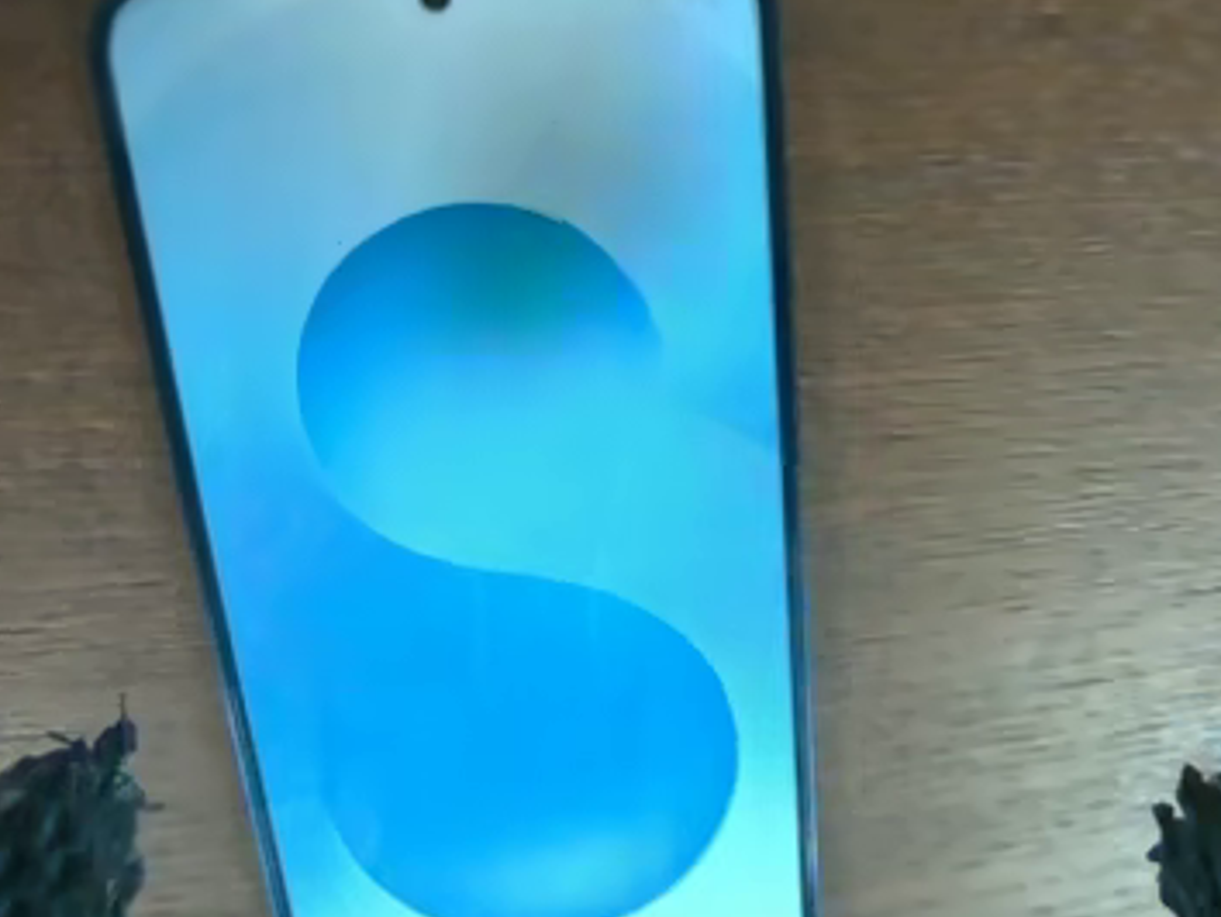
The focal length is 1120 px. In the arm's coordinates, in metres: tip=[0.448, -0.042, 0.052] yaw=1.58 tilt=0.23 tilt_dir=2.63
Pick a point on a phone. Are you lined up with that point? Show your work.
Phone: at (474, 460)
Spot straight below the gripper: (621, 587)
Gap right in the image ≈ -0.018 m
Gap up in the image ≈ 0.018 m
Image right, in the arm's axes = (cos(yaw), sin(yaw)) = (cos(1.58), sin(1.58)) = (-0.009, 1.000)
Image up, in the arm's axes = (-sin(yaw), cos(yaw)) = (-1.000, -0.009)
Move = gap right × image right + gap up × image up = -0.018 × (-0.009, 1.000) + 0.018 × (-1.000, -0.009) = (-0.018, -0.018) m
New position = tip + move = (0.448, -0.042) + (-0.018, -0.018) = (0.430, -0.060) m
Distance to move = √((-0.018)² + (-0.018)²) = 0.025 m
Lined up (within 0.02 m)? 0.025 ≥ 0.02, so no
